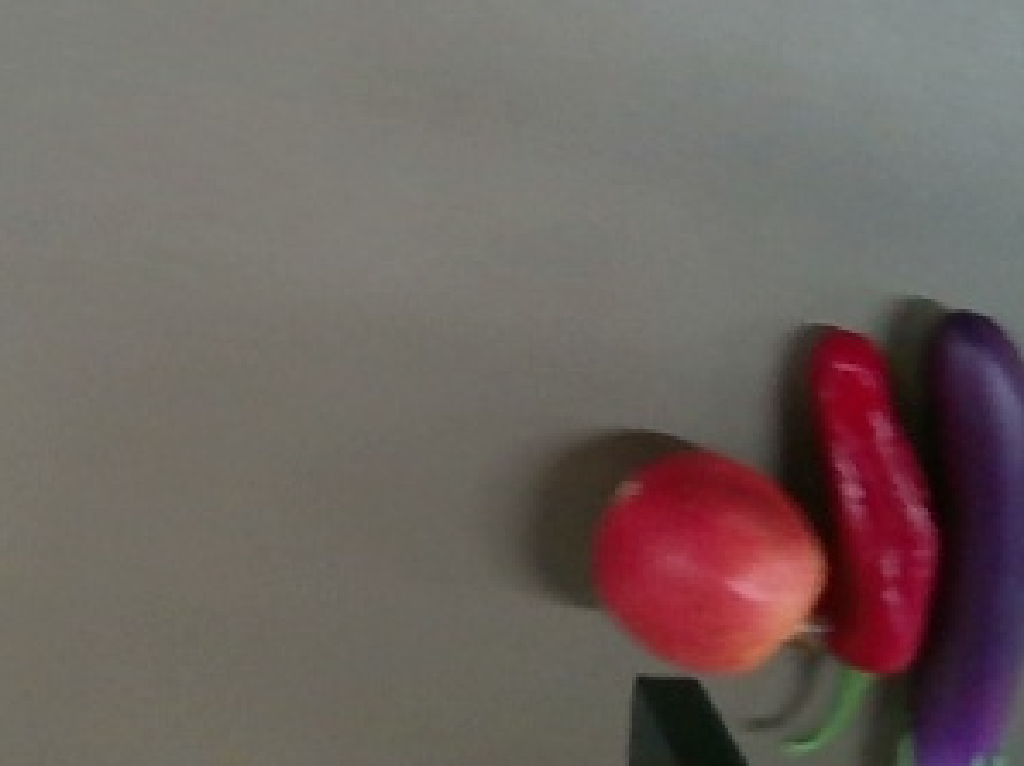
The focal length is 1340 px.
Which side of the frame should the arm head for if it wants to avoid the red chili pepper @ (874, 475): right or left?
left
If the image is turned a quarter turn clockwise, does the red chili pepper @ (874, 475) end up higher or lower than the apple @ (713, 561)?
lower
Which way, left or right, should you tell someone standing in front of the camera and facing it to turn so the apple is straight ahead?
left
